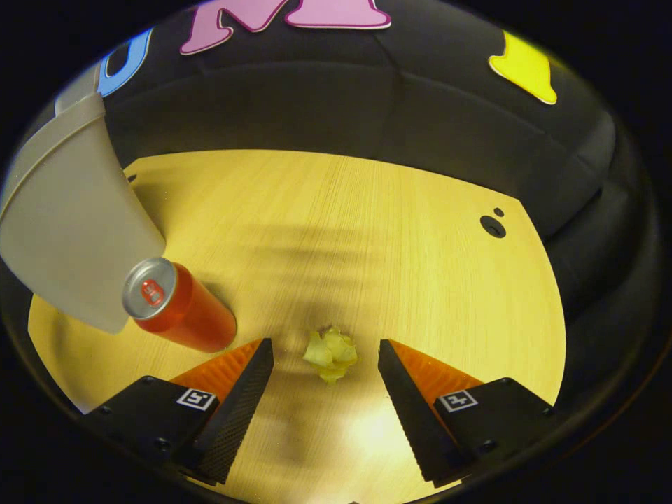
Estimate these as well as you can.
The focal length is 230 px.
Let me check the distance from pixel (x=334, y=357) to pixel (x=393, y=358). Answer in cm.
=> around 6.1 centimetres
Give the 3D distance separating pixel (x=463, y=169) and pixel (x=187, y=229). Answer in cm.
=> around 51.8 centimetres
Checking: how far is pixel (x=176, y=223) from my camera right now in cm?
=> around 28.4 centimetres
Camera distance of pixel (x=206, y=283) in cm?
=> around 22.7 centimetres
Need depth of pixel (x=290, y=300) from the camera. Answer in cm.
=> around 22.6 centimetres
How much more distant than pixel (x=334, y=357) is pixel (x=187, y=229) in cm?
=> around 11.6 centimetres
Work out how far pixel (x=393, y=358) is from the camera's viewpoint. Answer in cm.
=> around 11.8 centimetres
What is the distance between the camera and pixel (x=463, y=169) in cm?
=> around 37.7 centimetres
